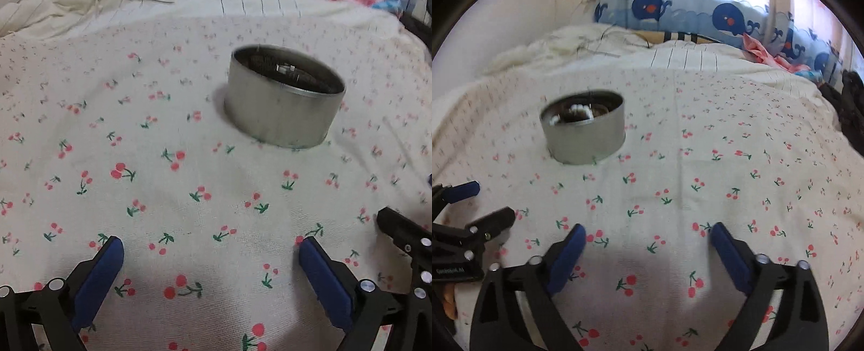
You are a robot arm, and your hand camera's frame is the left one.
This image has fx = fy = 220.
From the lens, the point at (166, 213) is about 5 inches away.
From the lens, the point at (98, 144) is about 6 inches away.
From the lens, the cherry-print sheet at (175, 194) is about 5 inches away.
From the lens, the point at (204, 21) is about 13 inches away.
From the lens, the point at (345, 70) is about 10 inches away.
From the lens, the point at (220, 23) is about 13 inches away.
